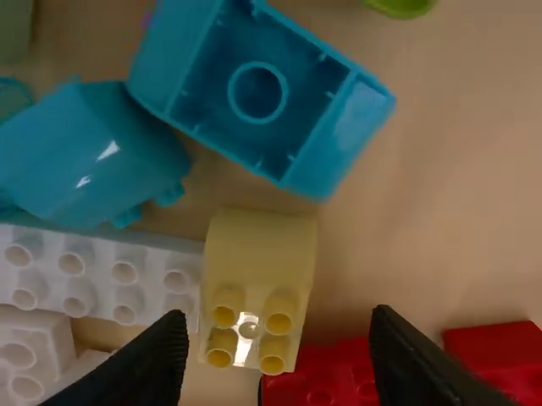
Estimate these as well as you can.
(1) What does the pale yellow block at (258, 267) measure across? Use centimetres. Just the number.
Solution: 3.0
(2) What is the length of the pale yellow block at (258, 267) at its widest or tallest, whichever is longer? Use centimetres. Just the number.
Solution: 4.8
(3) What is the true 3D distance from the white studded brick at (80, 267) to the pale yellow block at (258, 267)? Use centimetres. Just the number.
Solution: 5.7
